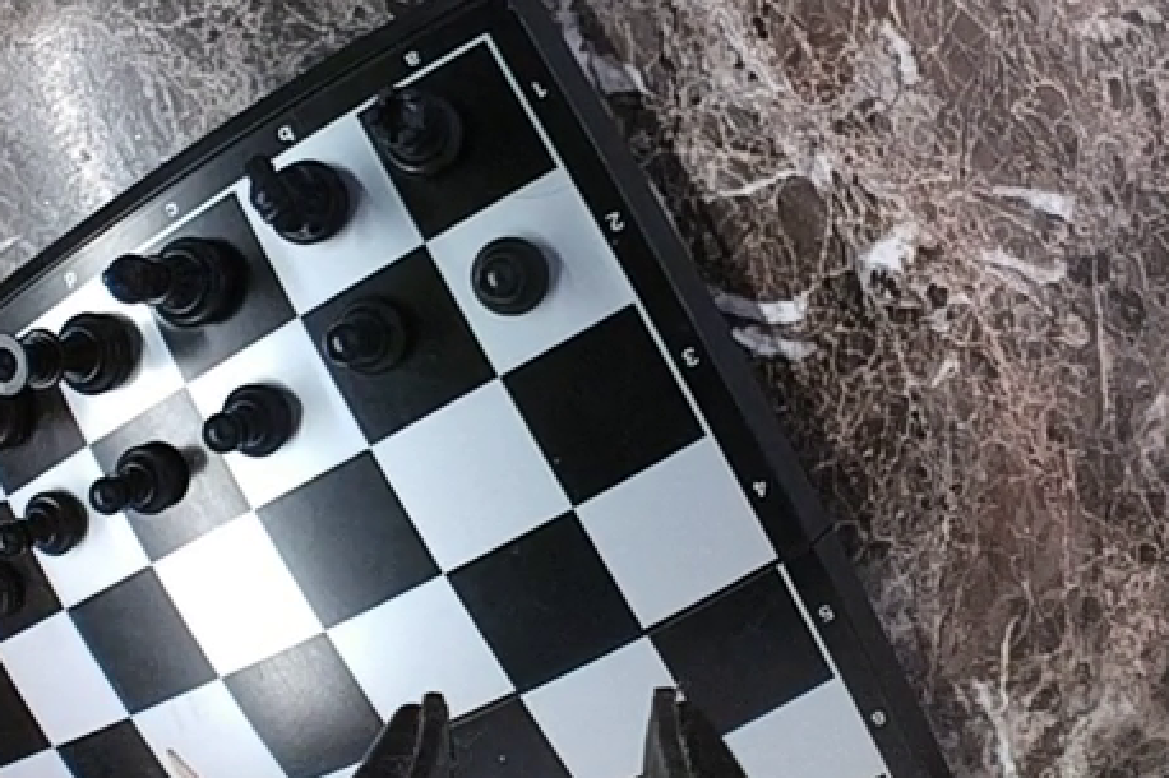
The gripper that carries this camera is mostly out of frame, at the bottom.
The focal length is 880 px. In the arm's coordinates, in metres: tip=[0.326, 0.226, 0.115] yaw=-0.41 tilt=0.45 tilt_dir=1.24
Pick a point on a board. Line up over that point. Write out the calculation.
Board: at (544, 524)
Where the gripper would land: (566, 545)
Error right in the image ≈ -0.004 m
Error up in the image ≈ 0.005 m
Image right, in the arm's axes = (cos(yaw), sin(yaw)) = (cos(-0.41), sin(-0.41)) = (0.917, -0.399)
Image up, in the arm's axes = (-sin(yaw), cos(yaw)) = (0.399, 0.917)
Move = error right × image right + error up × image up = -0.004 × (0.917, -0.399) + 0.005 × (0.399, 0.917) = (-0.002, 0.006) m
Goal = tip + move = (0.326, 0.226) + (-0.002, 0.006) = (0.324, 0.232) m
Distance to move = √((-0.002)² + 0.006²) = 0.006 m
Lined up already (within 0.02 m)? 0.006 < 0.02, so yes
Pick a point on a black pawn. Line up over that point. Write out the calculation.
Black pawn: at (259, 417)
Where the gripper would land: (566, 545)
Error right in the image ≈ -0.063 m
Error up in the image ≈ 0.028 m
Image right, in the arm's axes = (cos(yaw), sin(yaw)) = (cos(-0.41), sin(-0.41)) = (0.917, -0.399)
Image up, in the arm's axes = (-sin(yaw), cos(yaw)) = (0.399, 0.917)
Move = error right × image right + error up × image up = -0.063 × (0.917, -0.399) + 0.028 × (0.399, 0.917) = (-0.047, 0.051) m
Goal = tip + move = (0.326, 0.226) + (-0.047, 0.051) = (0.279, 0.277) m
Distance to move = √((-0.047)² + 0.051²) = 0.069 m
Lined up already (within 0.02 m)? 0.069 ≥ 0.02, so no
